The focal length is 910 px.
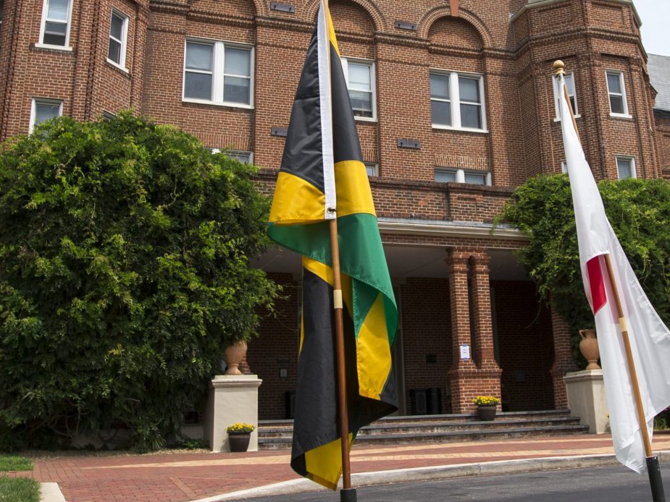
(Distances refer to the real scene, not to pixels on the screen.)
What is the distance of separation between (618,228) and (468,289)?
333 cm

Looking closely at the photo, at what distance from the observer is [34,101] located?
18.5 metres

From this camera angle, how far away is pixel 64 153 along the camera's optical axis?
48.3 feet

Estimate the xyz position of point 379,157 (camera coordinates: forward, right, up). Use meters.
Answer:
(22.32, 1.13, 2.30)

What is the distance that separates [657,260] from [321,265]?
14944mm

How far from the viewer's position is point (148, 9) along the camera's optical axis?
2137 cm

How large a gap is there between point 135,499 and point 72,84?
1268cm

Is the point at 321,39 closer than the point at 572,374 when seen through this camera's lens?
Yes

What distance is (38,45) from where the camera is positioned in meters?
18.8

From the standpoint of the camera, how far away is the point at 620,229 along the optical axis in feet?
59.6

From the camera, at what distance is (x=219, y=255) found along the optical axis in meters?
14.9

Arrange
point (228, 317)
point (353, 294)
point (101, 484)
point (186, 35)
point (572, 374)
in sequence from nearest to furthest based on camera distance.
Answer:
point (353, 294)
point (101, 484)
point (228, 317)
point (572, 374)
point (186, 35)

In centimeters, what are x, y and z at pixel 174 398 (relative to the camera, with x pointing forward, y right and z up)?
(1431, -243, -227)

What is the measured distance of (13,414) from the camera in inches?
535

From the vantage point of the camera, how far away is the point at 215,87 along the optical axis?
72.0ft

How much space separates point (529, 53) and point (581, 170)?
752 inches

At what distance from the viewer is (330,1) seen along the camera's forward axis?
22.5m

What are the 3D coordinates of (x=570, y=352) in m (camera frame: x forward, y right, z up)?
(18.58, 4.92, -2.12)

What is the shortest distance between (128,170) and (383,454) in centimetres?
597

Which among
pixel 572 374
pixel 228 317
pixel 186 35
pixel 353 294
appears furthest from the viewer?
pixel 186 35

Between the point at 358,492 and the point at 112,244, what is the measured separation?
7.07 m

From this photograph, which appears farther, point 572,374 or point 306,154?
point 572,374
